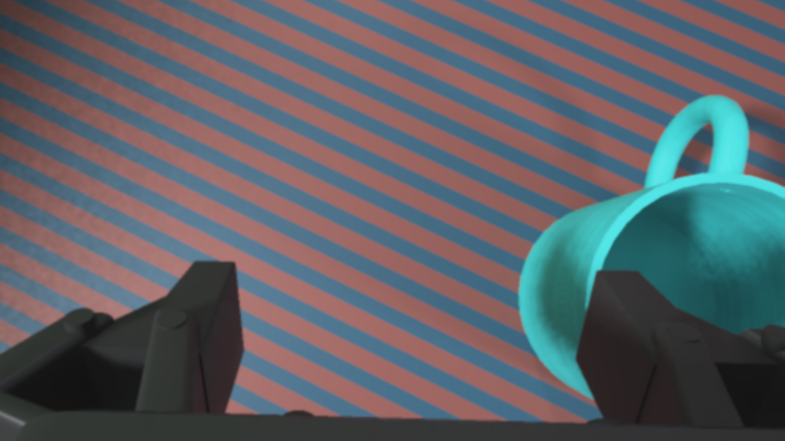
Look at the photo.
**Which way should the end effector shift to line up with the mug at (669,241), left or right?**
Right!

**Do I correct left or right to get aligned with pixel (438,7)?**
I'd say right.

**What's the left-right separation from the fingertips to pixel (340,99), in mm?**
Around 23 mm to the left.

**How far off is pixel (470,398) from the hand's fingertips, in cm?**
Distance is 14.9 cm.

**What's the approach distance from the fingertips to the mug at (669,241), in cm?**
Around 12.3 cm forward.

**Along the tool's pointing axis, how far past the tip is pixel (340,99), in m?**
0.163 m forward.

